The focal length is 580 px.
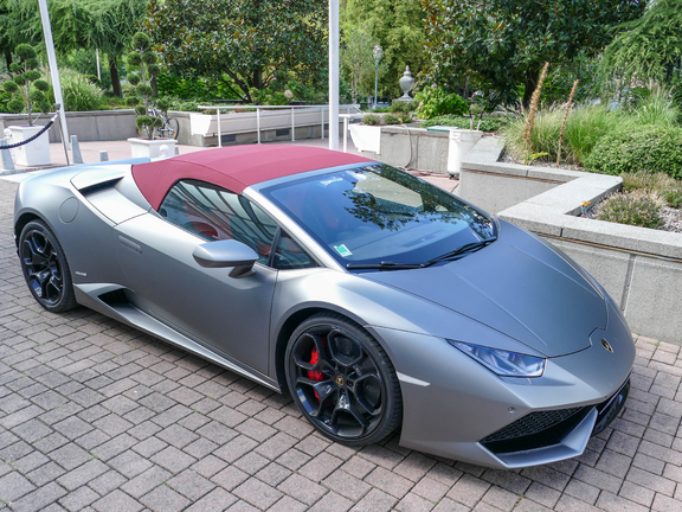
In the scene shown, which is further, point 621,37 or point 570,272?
point 621,37

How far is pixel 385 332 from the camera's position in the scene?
9.04 ft

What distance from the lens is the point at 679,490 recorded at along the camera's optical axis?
2.80 metres

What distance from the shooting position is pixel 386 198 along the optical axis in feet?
12.0

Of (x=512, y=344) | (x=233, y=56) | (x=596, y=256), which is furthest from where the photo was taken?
(x=233, y=56)

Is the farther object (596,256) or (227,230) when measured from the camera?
(596,256)

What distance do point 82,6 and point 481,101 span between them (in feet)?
62.2

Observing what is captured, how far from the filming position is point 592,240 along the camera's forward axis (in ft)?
15.0

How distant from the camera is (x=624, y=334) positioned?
3187 millimetres

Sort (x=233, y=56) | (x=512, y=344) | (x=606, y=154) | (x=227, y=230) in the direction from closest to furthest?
(x=512, y=344), (x=227, y=230), (x=606, y=154), (x=233, y=56)

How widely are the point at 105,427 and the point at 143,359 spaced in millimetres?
823

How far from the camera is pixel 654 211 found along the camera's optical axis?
5187 millimetres

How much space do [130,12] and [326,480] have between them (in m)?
26.7

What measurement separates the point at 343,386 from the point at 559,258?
66.1 inches

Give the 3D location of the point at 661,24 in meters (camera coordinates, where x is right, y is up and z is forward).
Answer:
(5.09, 3.68, 9.16)

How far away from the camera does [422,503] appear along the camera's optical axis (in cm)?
270

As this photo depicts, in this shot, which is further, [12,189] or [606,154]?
[12,189]

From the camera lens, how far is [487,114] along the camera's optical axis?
45.7 ft

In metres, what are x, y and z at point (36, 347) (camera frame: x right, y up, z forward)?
(-2.20, -0.66, 4.22)

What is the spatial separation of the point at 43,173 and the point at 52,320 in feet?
4.09

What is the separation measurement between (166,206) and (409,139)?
8.67 metres

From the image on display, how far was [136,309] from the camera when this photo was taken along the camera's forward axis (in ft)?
13.3

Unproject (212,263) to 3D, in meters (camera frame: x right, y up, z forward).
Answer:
(-0.68, -0.04, 3.09)
